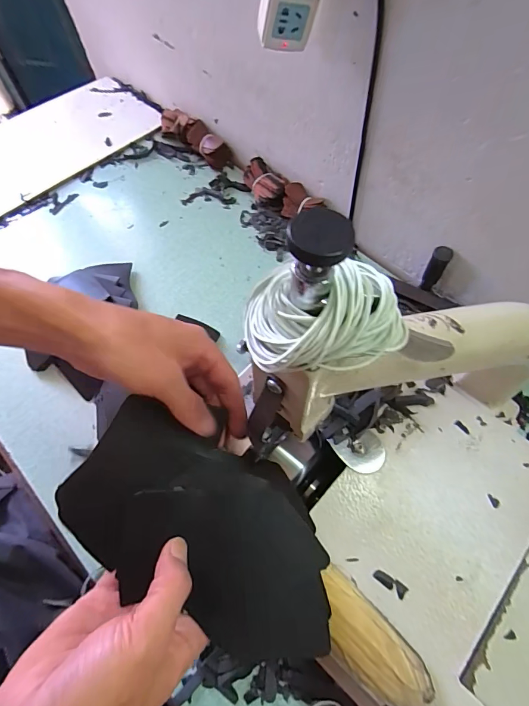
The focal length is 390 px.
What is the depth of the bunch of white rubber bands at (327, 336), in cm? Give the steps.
Endpoints: (243, 329), (407, 329)
Real size ≈ 7.1 cm
Apparent size = 407 − 243 = 164 px
Distance = focal length × real size / apparent size = 390 × 7.1 / 164 = 16.9 cm
